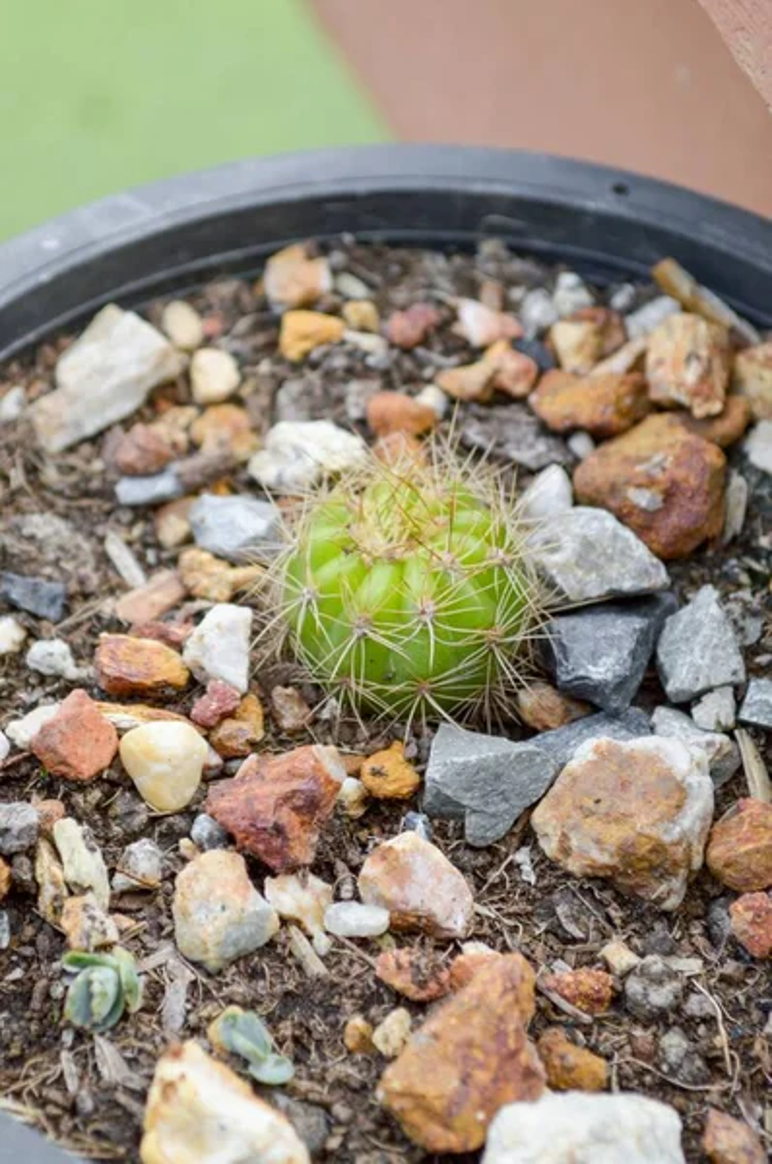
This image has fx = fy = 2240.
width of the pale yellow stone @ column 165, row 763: 14 mm
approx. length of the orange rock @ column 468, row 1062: 33 mm
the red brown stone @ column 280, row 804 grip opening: 22 mm
